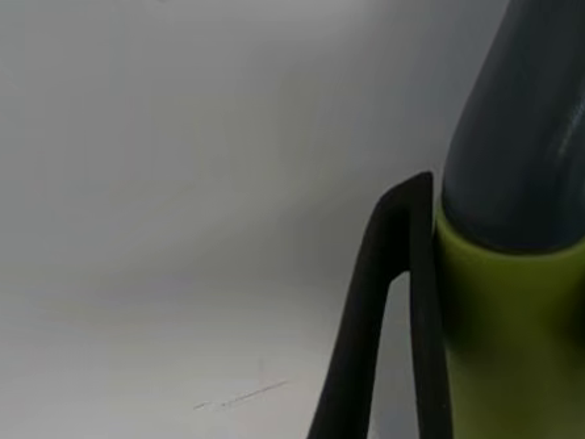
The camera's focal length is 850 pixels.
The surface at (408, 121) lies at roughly 13 cm from the camera.
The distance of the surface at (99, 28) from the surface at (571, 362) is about 8 cm.
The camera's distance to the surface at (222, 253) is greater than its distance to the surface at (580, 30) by 5 cm.
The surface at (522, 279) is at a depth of 10 cm.
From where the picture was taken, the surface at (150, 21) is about 13 cm away.
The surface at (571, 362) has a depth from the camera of 10 cm.
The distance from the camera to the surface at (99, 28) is 13 cm.
